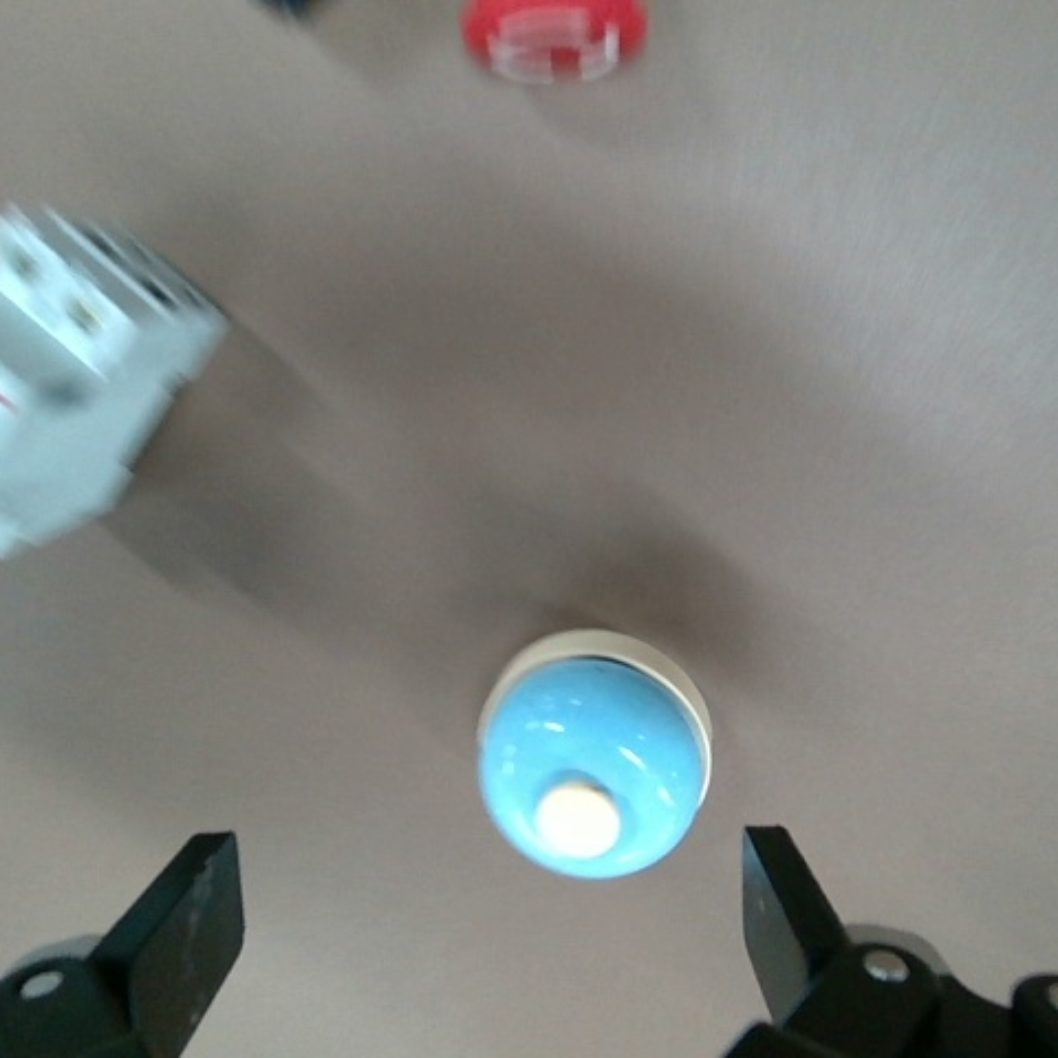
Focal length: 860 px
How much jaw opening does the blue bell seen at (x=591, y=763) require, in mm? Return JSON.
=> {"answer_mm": 59}
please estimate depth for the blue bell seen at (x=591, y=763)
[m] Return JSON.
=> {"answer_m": 0.204}
